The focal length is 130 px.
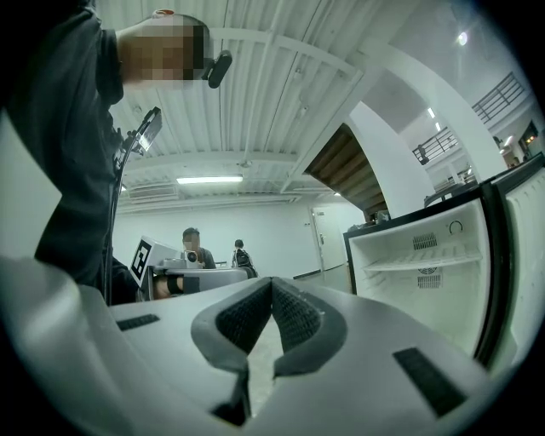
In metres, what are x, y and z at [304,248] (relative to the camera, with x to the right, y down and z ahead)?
(1.000, 0.964, 3.754)

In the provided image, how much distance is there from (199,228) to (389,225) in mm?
3601

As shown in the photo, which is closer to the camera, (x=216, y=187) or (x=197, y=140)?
(x=197, y=140)

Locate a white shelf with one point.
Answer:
(421, 263)

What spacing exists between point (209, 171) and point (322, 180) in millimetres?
2473

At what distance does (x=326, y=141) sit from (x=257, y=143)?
1.148m

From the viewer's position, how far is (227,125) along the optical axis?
1569 mm

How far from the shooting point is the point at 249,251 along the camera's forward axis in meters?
3.334

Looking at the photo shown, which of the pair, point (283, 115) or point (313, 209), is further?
point (313, 209)

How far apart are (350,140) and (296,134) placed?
0.952 metres

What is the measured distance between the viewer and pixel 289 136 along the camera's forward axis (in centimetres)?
197.2

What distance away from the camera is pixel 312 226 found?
398.6cm

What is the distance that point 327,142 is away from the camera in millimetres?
1962

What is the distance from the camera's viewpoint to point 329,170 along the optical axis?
258.6 centimetres

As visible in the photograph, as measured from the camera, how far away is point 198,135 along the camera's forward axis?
1610 millimetres

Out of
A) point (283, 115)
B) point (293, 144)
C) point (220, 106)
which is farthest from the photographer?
point (293, 144)

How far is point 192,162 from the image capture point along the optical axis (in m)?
1.854

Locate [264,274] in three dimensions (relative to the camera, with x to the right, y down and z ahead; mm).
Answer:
(-187, 1579, 3300)
